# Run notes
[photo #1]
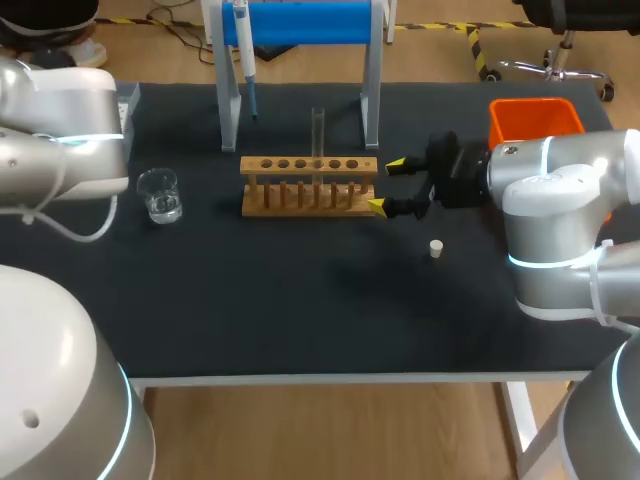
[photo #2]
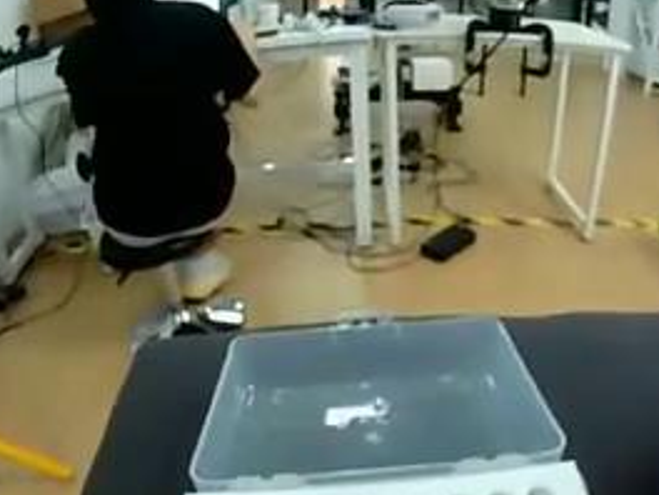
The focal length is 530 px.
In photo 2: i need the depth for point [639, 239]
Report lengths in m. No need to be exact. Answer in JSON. {"result_m": 1.8}
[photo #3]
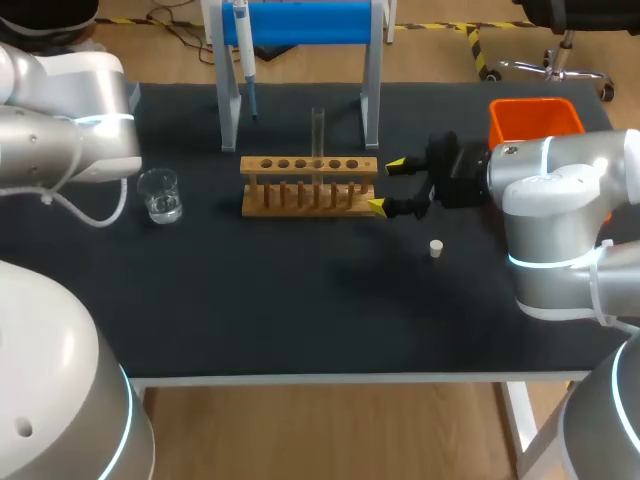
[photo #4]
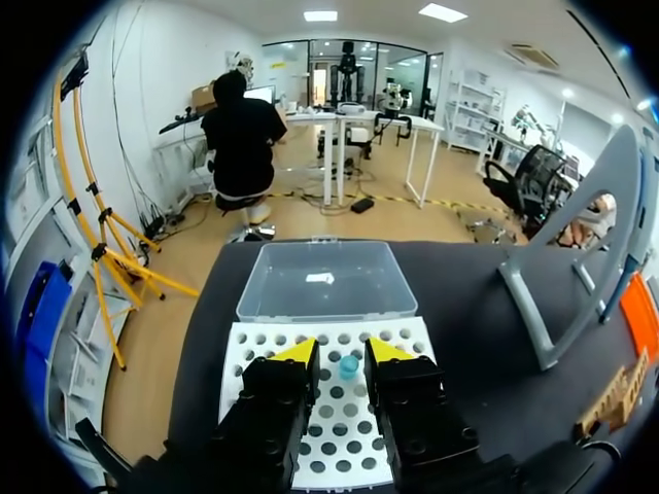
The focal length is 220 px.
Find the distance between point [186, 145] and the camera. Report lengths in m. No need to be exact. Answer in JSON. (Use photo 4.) {"result_m": 1.6}
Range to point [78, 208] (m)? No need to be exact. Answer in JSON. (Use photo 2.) {"result_m": 2.1}
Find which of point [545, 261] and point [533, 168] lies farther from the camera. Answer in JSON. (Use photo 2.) {"result": "point [533, 168]"}
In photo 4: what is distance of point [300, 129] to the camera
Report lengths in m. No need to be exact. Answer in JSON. {"result_m": 3.4}
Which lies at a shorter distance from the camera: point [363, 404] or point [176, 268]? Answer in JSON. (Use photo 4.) {"result": "point [363, 404]"}
